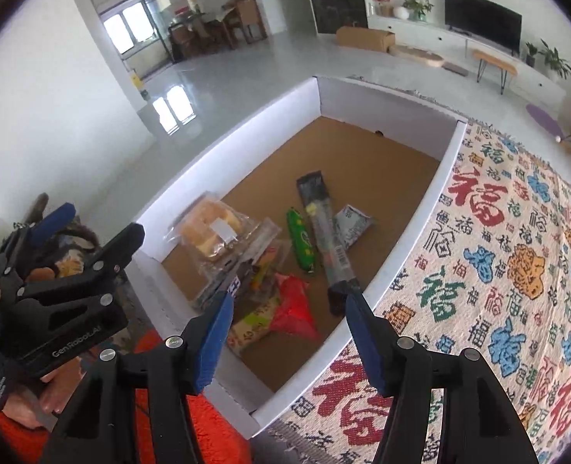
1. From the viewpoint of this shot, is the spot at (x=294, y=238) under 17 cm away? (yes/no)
No.
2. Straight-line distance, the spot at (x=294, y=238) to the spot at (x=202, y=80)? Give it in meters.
2.996
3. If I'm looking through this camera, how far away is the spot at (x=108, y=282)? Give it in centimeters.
11.2
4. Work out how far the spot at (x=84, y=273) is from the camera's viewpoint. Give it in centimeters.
10.4
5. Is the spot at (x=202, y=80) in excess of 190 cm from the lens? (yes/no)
Yes.
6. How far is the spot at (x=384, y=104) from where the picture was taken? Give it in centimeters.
35.3
